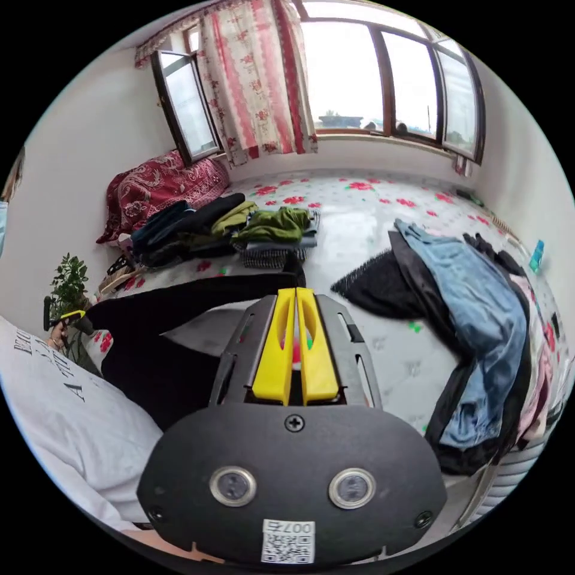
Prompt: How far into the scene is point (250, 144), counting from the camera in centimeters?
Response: around 114.3 centimeters

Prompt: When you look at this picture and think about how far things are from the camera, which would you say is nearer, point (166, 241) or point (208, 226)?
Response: point (208, 226)

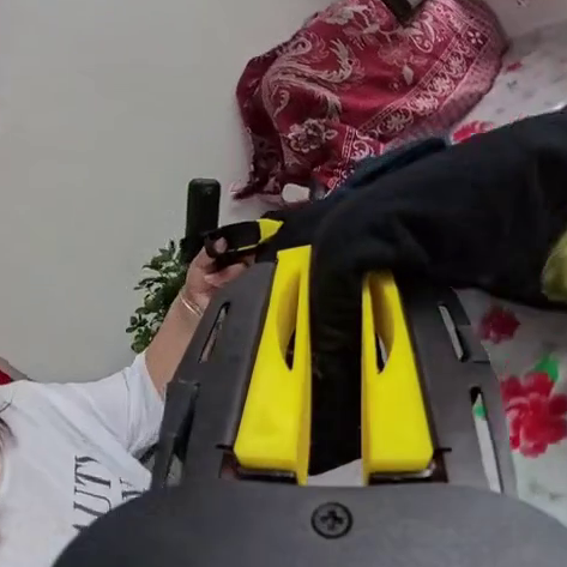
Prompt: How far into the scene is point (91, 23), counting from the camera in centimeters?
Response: around 104.1 centimeters

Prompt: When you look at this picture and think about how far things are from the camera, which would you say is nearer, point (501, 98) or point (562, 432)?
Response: point (562, 432)

